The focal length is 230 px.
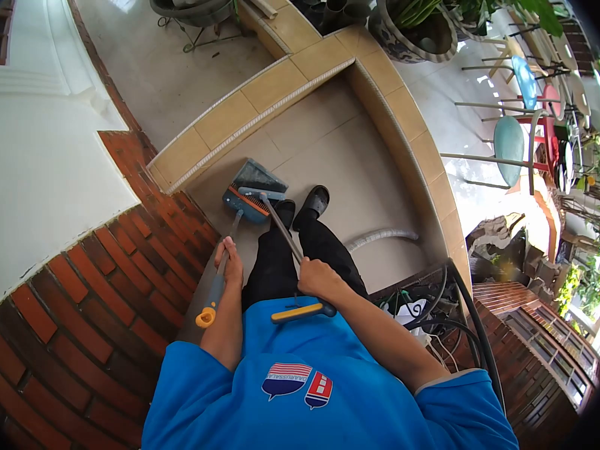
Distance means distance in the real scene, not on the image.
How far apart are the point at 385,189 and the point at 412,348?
1.022 m

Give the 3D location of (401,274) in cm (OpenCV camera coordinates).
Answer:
(65.9, 32.4, 137.9)

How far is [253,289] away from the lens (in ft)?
1.826

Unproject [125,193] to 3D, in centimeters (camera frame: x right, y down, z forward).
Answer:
(-61.9, -10.7, 64.3)

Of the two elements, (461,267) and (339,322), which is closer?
(339,322)

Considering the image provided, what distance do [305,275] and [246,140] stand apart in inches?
32.29

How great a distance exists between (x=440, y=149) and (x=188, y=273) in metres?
1.523

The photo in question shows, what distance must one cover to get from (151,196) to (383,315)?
901 millimetres

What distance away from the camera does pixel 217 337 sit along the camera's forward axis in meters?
0.391

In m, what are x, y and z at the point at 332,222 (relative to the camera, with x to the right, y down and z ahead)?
(0.167, -0.014, 1.196)

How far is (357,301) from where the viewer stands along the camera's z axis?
390mm

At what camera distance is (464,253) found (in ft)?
3.929

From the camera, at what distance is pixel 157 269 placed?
0.612m

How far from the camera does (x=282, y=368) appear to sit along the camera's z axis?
0.879 feet

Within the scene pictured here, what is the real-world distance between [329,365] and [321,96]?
3.599 ft

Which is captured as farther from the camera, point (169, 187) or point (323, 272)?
point (169, 187)

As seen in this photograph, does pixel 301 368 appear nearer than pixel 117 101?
Yes

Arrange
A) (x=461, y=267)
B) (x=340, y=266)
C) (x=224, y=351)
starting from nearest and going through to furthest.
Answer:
(x=224, y=351) < (x=340, y=266) < (x=461, y=267)

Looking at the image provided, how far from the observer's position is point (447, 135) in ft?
3.819

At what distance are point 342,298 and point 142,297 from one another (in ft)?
1.656

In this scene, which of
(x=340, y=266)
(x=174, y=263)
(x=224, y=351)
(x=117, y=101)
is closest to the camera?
(x=224, y=351)

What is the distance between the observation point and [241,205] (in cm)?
105.3

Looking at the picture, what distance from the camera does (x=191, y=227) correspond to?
972mm
